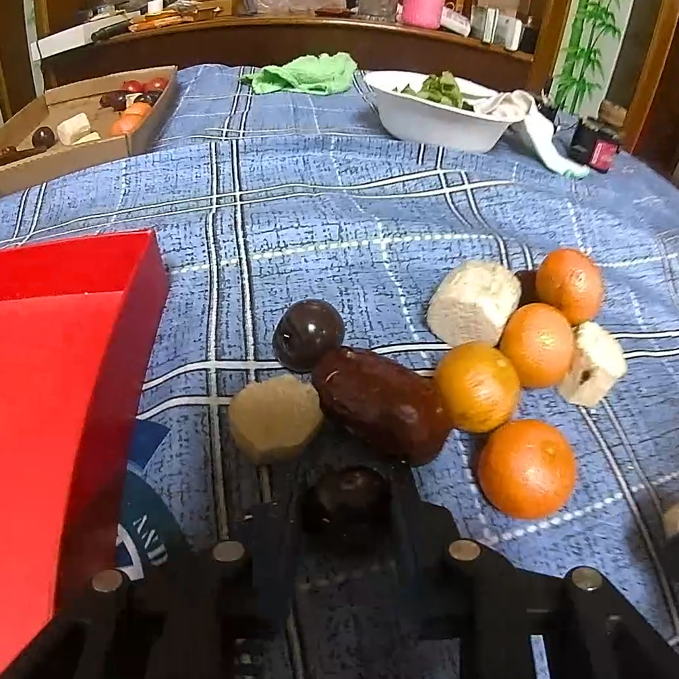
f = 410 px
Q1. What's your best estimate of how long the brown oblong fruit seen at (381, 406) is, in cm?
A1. 5

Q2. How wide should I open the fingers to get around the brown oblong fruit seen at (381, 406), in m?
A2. 0.03

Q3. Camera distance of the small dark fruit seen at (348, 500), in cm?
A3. 11

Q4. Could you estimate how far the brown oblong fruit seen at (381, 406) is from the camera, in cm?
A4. 12

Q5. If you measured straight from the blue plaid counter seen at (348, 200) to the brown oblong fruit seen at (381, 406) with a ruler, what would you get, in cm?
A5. 16

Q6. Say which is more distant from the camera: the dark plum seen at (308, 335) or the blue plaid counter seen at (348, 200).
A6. blue plaid counter

